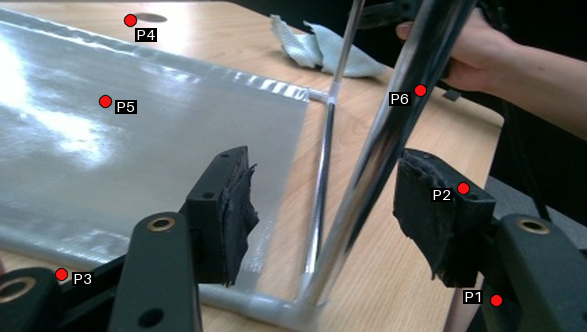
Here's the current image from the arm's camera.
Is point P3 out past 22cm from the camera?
No.
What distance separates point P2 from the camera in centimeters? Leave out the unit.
7.5
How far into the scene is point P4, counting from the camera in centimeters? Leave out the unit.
44.3
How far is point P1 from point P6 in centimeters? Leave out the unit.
5.5
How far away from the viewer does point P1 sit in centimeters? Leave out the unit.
6.5
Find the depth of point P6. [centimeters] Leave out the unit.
8.5
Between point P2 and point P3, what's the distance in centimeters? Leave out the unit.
16.8
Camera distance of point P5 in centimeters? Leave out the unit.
25.8
